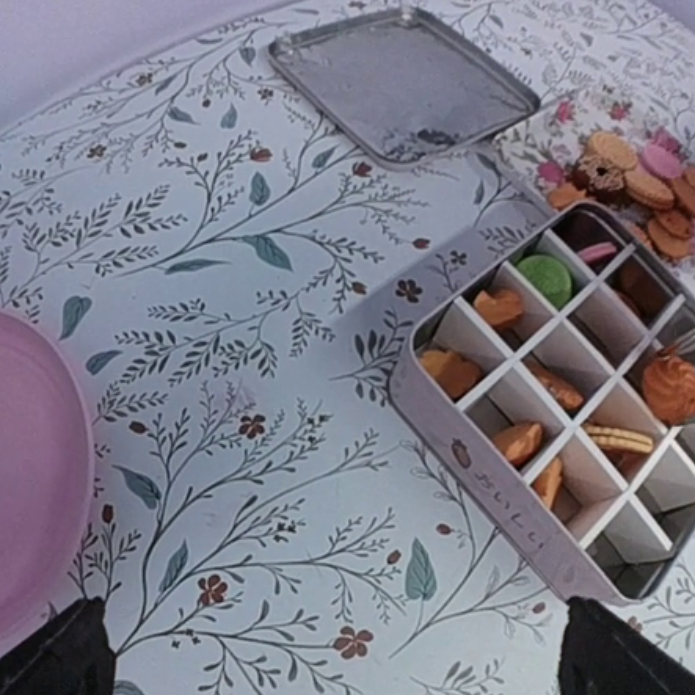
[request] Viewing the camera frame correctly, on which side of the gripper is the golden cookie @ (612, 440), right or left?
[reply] right
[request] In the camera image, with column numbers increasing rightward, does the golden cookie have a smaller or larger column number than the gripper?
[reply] larger
